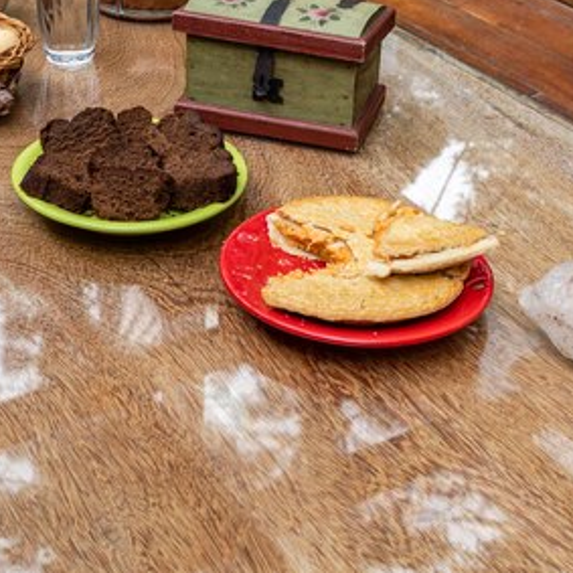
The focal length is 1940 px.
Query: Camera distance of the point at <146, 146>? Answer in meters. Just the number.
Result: 1.58
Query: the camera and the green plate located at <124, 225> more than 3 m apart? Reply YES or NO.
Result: NO
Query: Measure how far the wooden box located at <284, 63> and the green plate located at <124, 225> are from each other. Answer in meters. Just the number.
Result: 0.25
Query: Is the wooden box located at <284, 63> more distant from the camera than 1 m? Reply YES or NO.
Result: YES
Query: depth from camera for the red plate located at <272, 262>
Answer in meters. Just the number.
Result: 1.48
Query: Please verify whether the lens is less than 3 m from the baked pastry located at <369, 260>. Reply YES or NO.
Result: YES
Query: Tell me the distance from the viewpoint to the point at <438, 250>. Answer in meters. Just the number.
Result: 1.44
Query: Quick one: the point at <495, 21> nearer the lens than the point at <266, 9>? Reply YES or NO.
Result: NO
